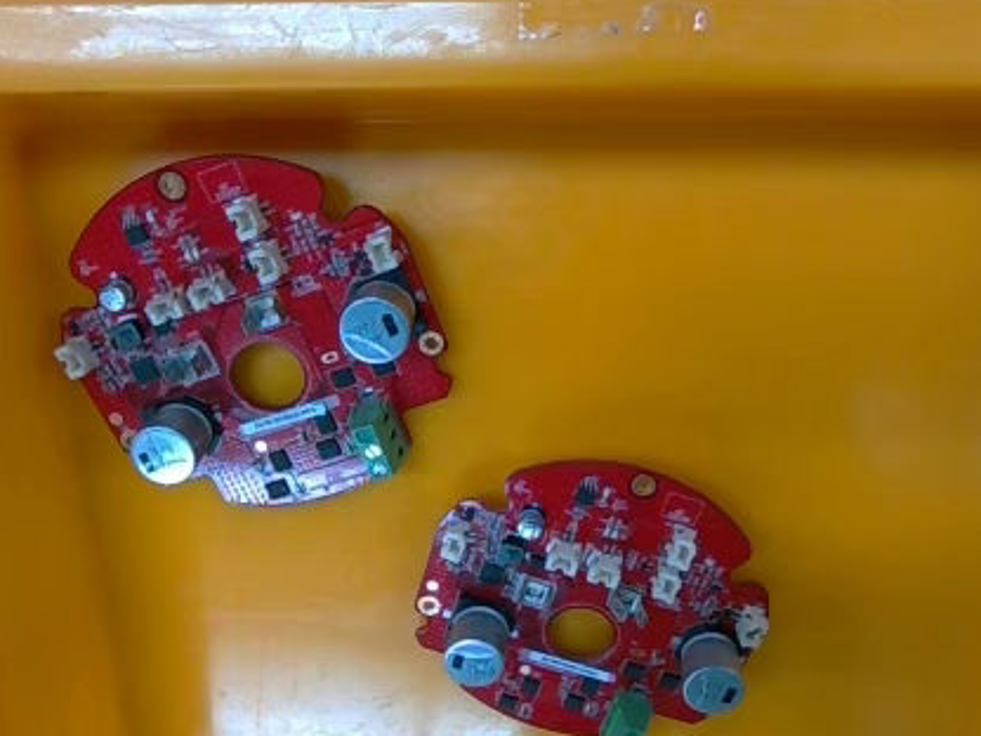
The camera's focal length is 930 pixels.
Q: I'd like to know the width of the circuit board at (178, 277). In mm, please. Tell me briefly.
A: Something like 86 mm.
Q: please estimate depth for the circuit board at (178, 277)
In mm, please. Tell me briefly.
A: Roughly 220 mm from the viewpoint.
